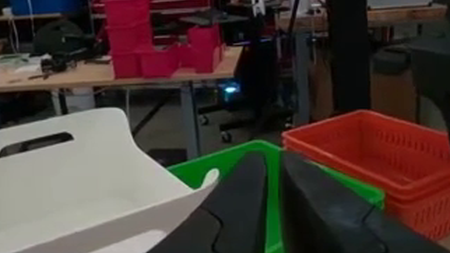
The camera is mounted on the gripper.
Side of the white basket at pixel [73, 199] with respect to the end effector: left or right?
left
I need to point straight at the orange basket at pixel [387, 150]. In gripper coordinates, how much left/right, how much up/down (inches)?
right by 5.7 in and down by 6.1 in
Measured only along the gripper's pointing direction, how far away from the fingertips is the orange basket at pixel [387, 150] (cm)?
32.3 cm
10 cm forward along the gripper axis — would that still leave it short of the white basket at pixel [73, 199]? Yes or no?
yes
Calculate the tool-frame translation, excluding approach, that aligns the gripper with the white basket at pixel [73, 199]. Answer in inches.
left by 5.8 in and down by 6.1 in
